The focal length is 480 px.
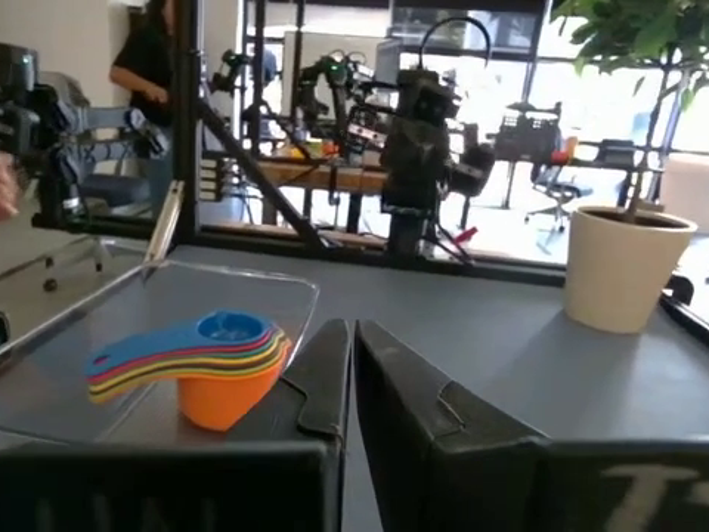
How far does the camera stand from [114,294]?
584 millimetres

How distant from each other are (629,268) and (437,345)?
270 millimetres

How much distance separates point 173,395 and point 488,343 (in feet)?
1.236

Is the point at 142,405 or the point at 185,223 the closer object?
the point at 142,405

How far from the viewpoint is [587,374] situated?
1.833 feet

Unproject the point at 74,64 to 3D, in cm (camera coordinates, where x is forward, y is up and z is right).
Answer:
(309.5, 137.8, -191.0)

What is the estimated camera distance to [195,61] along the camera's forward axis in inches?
28.01

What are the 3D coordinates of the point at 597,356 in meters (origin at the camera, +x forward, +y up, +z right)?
(0.606, -0.110, 0.293)

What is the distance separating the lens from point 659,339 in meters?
0.676

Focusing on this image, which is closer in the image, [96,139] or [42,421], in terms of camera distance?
[42,421]

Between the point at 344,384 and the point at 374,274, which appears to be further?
the point at 374,274

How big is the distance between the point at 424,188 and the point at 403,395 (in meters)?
0.685

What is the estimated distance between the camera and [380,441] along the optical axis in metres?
0.083

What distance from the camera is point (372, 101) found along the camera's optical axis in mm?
599

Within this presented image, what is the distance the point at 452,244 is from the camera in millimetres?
835

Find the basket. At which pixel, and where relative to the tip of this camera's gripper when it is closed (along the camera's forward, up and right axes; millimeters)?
(21, 368), offset (304, -76, -308)

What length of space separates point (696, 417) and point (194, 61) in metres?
0.772

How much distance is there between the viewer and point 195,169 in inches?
29.94
